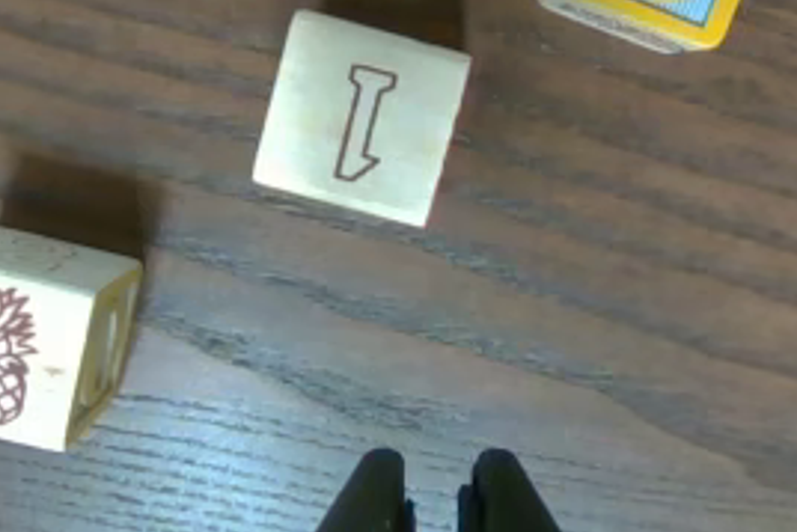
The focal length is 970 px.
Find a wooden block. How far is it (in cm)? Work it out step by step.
Position in the image: (367, 102)
Opposite edges: (275, 95), (447, 142)
Apparent size = √((447 - 275)² + (142 - 95)²) = 178 px
Real size ≈ 2.9 cm
Distance = focal length × real size / apparent size = 970 × 2.9 / 178 = 15.8 cm
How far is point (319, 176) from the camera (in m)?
0.159
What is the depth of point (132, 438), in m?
0.194
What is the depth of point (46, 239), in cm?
18.7
